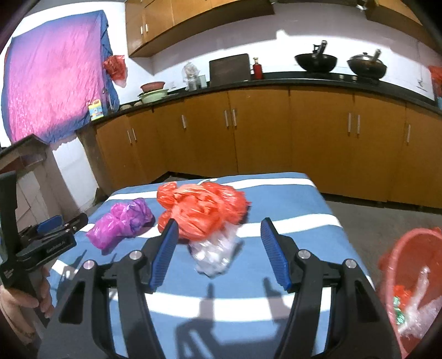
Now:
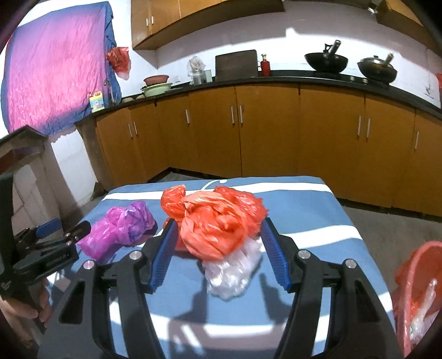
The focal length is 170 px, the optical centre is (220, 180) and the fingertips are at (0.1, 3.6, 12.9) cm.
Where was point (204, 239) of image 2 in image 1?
[187, 220]
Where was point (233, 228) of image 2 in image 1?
[210, 211]
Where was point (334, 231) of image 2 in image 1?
[312, 219]
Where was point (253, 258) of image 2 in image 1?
[233, 241]
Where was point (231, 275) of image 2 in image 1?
[212, 252]
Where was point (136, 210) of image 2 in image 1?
[136, 204]
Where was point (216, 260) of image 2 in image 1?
[199, 239]
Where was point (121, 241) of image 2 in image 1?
[123, 233]
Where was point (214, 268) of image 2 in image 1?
[198, 246]
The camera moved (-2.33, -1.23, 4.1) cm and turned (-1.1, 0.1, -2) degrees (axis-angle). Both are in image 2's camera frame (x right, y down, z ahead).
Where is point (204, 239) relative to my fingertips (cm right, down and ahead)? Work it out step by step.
In image 1: (187, 220)
Lens distortion: small
Without the rotation = (187, 220) rotated by (1.1, -0.1, 2) degrees = (186, 215)
Disparity in y = 215 - 239 = -24 px
Pixels from centre = 215 - 180 = 35 px
Depth = (focal length × move down - pixels from centre × move ahead) / disparity = (170 × (-1.23) - 35 × 4.1) / (-24) = (-209.1 - 143.5) / (-24) = -352.6 / (-24) = 14.7 cm
Right of the camera ≈ -1.5 cm
Down from the camera ≈ 5.4 cm
Offset = (right, down, depth) - fingertips = (-1.5, 5.4, 14.7) - (0.1, 3.6, 12.9) = (-1.6, 1.8, 1.8) cm
Between the fingers? no
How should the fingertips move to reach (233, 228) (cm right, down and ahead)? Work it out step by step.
In image 1: (210, 211)
Lens distortion: small
Without the rotation = (210, 211) rotated by (1.1, -0.1, 2) degrees = (209, 207)
Disparity in x = 209 - 233 = -24 px
Pixels from centre = 209 - 220 = -11 px
Depth = (focal length × move right - pixels from centre × move ahead) / disparity = (170 × (-2.33) - (-11) × 4.1) / (-24) = (-396.1 - (-45.1)) / (-24) = -351 / (-24) = 14.6 cm
Right of the camera ≈ 1.1 cm
Down from the camera ≈ 4.3 cm
Offset = (right, down, depth) - fingertips = (1.1, 4.3, 14.6) - (0.1, 3.6, 12.9) = (1.0, 0.7, 1.7) cm
Between the fingers? maybe
